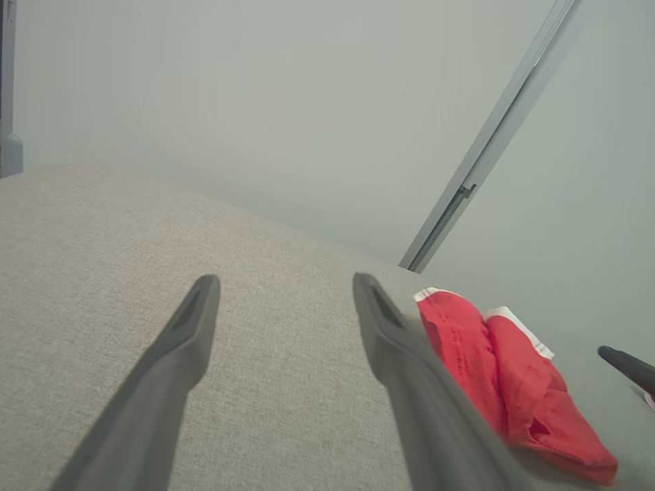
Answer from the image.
Find the difference in distance from the camera, the point at column 634, row 224 versus the point at column 512, row 335. Answer in a sentence. Compared with the point at column 512, row 335, the point at column 634, row 224 is farther from the lens by 0.548 m.
Calculate the distance from the point at column 634, row 224 to the point at column 512, row 335. Answer in a sentence. The estimated distance from the point at column 512, row 335 to the point at column 634, row 224 is 0.801 m.
Give me the depth of the point at column 350, row 327. Answer in a sentence. The depth at the point at column 350, row 327 is 0.326 m.
How far away does the point at column 71, row 120 sit from the point where this was shot? Answer in a sentence. Relative to the camera, the point at column 71, row 120 sits at a depth of 0.685 m.
Which is nearer in depth, the point at column 44, row 367 or the point at column 456, row 361? Answer in a sentence. Comparing the point at column 44, row 367 and the point at column 456, row 361, the smaller distance from the camera belongs to the point at column 44, row 367.
does the point at column 599, row 201 sit further than 0.53 m away from the lens yes
In three-dimensional space, how far apart are the point at column 350, row 327 and the point at column 44, row 367? Answer in a sentence. Measured in 3D, the distance from the point at column 350, row 327 to the point at column 44, row 367 is 0.241 m.
